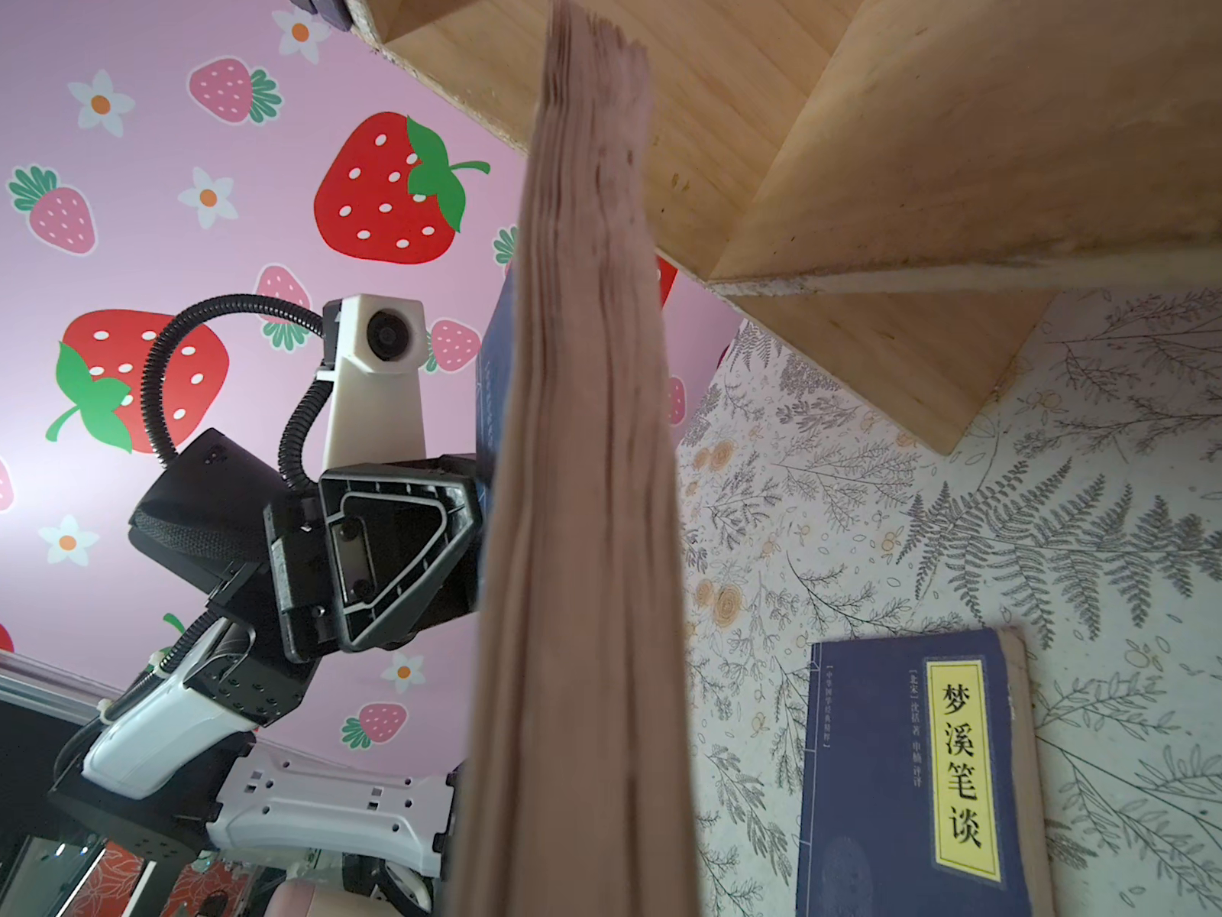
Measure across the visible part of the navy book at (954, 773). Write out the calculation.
Physical span ≈ 12.7 cm
Edge pixels: (803, 773), (1038, 773)
Span in pixels = 1038 - 803 = 235 px
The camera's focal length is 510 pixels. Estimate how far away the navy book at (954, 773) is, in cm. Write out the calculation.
Distance = focal length × physical span / span in pixels = 510 × 12.7 / 235 = 27.6 cm
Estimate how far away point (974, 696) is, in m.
0.269
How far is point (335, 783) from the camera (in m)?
0.449
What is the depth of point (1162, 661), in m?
0.225
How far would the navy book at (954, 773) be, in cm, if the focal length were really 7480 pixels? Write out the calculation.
Distance = focal length × physical span / span in pixels = 7480 × 12.7 / 235 = 404.2 cm
